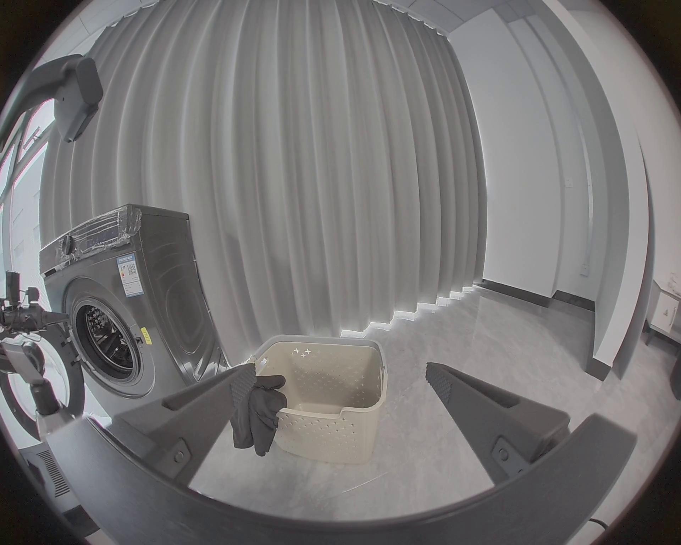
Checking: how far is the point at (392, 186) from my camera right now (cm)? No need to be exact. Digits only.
98
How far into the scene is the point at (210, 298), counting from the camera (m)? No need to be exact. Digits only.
0.75
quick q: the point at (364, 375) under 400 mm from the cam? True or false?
false
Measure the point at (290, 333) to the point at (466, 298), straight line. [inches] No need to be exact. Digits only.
58
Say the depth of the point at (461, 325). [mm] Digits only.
1075
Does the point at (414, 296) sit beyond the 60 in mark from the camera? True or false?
false
